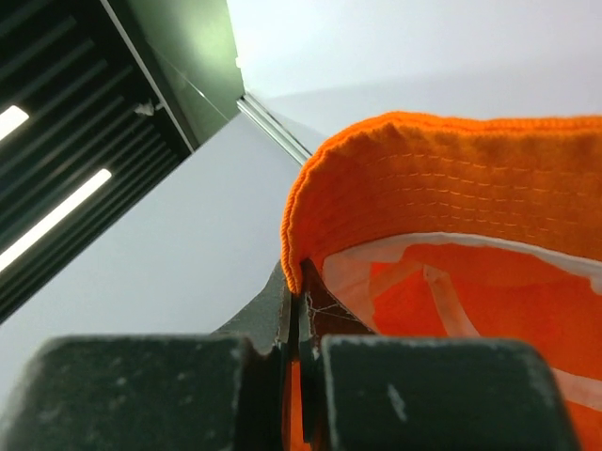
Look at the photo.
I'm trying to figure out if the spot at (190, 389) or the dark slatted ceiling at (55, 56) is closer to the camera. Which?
spot at (190, 389)

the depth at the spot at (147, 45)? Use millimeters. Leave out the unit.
1736

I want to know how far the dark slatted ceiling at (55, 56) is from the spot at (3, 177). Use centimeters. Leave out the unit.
71.4

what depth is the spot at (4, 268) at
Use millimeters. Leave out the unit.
2394

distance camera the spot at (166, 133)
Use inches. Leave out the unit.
103.2

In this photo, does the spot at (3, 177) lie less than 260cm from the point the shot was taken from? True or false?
True.

